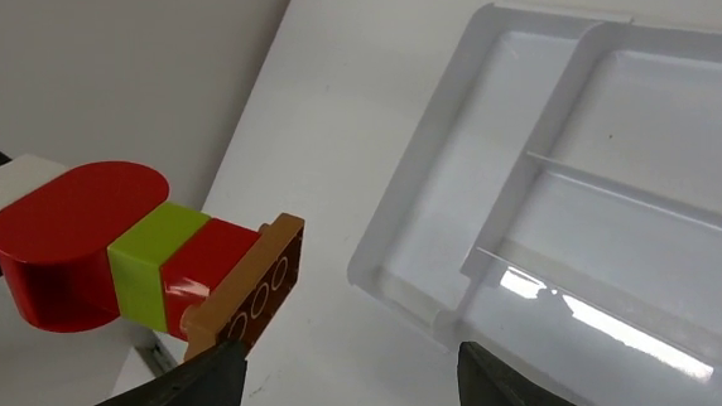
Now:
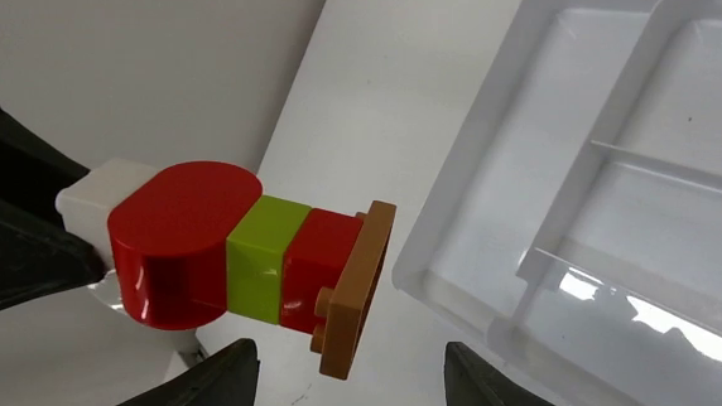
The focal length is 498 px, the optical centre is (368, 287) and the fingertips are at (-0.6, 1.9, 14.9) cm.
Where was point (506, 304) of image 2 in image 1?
[451, 298]
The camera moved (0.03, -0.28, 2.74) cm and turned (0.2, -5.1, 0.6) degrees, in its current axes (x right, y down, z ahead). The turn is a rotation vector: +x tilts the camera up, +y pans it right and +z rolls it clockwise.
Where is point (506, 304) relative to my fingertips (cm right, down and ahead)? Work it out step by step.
Match in image 1: (451, 298)
Lens distortion: small
Without the rotation = (451, 298) rotated by (-0.2, 5.1, -0.6) degrees = (498, 299)
Shift in x = 498 - 506 = -8 px, too small to triangulate
Estimated depth ≈ 39.2 cm
Right of the camera = (x - centre x) · depth / focal length = (506 - 368) · 39.2 / 498 = 10.9 cm
Down from the camera = (y - centre y) · depth / focal length = (304 - 287) · 39.2 / 498 = 1.3 cm
Offset = (right, down, depth) - fingertips = (10.9, 1.3, 39.2) - (-0.6, 1.9, 14.9) = (11.5, -0.6, 24.3) cm
Between the fingers? no
